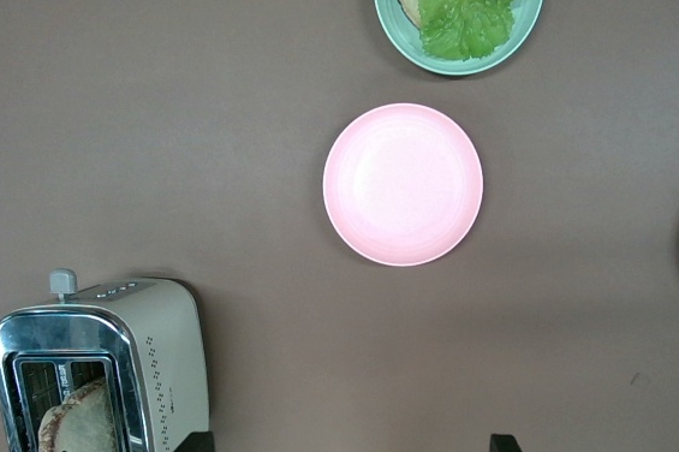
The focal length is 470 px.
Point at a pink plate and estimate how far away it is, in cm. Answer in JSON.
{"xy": [403, 172], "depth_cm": 59.3}
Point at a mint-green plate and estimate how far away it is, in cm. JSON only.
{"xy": [399, 29], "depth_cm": 54.8}
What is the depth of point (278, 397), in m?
0.65
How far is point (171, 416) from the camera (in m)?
0.54
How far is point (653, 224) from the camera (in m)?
0.60
